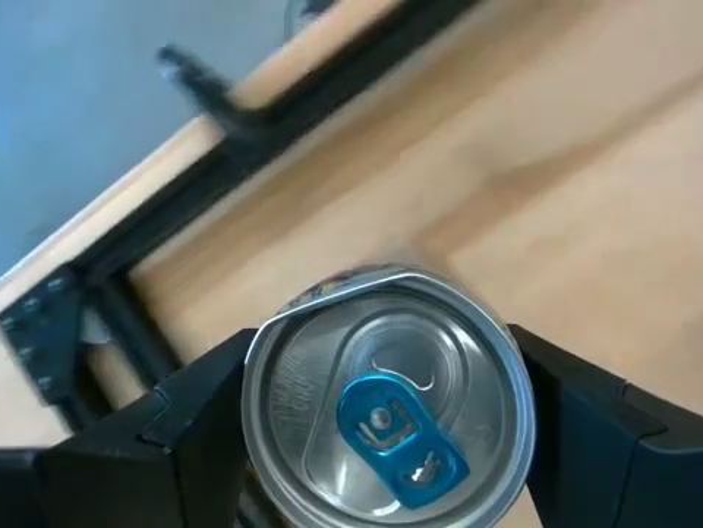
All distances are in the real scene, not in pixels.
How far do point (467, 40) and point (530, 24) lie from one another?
0.03 meters

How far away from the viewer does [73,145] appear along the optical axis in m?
1.14

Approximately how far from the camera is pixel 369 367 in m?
0.08

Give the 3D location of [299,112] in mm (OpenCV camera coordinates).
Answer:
(-26, -75, 235)

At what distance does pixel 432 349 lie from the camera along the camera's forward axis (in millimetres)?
82

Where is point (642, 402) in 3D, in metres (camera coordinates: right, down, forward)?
(0.042, 0.020, 0.070)

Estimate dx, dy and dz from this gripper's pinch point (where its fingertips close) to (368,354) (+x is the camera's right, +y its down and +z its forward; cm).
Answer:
(-0.3, -0.4, -2.7)

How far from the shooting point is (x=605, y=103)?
0.23 m

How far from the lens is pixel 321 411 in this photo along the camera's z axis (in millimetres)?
83

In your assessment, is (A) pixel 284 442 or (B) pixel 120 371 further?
(B) pixel 120 371

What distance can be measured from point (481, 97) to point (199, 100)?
0.442 ft

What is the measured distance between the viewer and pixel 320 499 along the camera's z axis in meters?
0.08

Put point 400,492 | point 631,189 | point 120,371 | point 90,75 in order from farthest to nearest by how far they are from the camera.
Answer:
point 90,75, point 120,371, point 631,189, point 400,492

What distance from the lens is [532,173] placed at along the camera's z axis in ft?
0.77

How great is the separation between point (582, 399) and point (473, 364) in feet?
0.06

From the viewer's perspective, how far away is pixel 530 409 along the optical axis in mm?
80

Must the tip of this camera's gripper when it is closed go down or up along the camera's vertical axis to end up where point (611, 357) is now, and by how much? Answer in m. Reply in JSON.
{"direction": "down", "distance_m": 0.025}

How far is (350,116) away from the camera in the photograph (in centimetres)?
24.4

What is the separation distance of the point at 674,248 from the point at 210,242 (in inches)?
9.15

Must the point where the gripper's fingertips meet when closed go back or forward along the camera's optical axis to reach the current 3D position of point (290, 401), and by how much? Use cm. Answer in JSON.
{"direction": "back", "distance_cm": 2.6}

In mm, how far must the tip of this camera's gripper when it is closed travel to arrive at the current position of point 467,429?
33

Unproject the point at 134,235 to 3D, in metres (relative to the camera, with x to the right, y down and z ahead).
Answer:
(-0.119, -0.016, 0.253)

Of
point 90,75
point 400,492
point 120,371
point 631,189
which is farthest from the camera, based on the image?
point 90,75

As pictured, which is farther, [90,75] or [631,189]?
[90,75]

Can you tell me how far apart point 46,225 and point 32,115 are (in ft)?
0.94

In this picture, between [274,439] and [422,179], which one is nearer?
[274,439]

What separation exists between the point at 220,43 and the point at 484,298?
1035 millimetres
